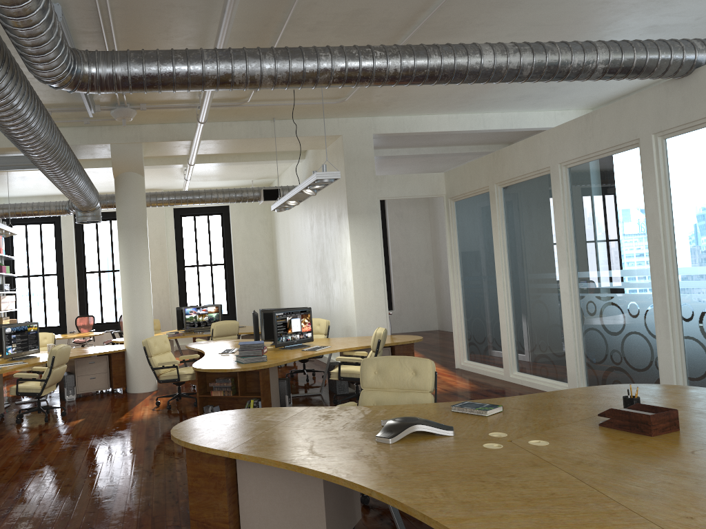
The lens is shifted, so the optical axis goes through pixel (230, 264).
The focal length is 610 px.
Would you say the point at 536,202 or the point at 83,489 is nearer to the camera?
the point at 83,489

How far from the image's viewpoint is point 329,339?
31.3ft

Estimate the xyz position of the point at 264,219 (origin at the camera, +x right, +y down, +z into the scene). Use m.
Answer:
(0.95, -1.28, 17.30)

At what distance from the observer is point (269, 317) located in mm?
9391

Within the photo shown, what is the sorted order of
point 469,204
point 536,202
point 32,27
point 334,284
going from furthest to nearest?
point 334,284
point 469,204
point 536,202
point 32,27

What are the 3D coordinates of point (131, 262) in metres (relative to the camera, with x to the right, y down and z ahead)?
(-1.67, -0.04, 10.26)

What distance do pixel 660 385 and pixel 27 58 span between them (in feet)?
17.2

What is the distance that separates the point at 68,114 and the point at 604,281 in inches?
297

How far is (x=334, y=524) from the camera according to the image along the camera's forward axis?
3.68m

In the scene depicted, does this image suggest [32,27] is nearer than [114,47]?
Yes

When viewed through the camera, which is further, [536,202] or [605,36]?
[536,202]

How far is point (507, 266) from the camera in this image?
29.6 feet

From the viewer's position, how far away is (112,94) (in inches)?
334

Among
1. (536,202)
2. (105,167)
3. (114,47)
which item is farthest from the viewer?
(105,167)

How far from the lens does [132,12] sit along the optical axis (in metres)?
6.02

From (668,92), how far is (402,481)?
17.8 ft

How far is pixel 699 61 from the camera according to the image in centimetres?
562

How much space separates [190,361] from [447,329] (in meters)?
10.4

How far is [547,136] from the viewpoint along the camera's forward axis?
7.84 m

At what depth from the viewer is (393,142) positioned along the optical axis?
12706mm

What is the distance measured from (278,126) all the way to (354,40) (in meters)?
3.33

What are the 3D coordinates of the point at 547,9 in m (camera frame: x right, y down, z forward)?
(3.41, -2.75, 6.58)

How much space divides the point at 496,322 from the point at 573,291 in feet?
6.49
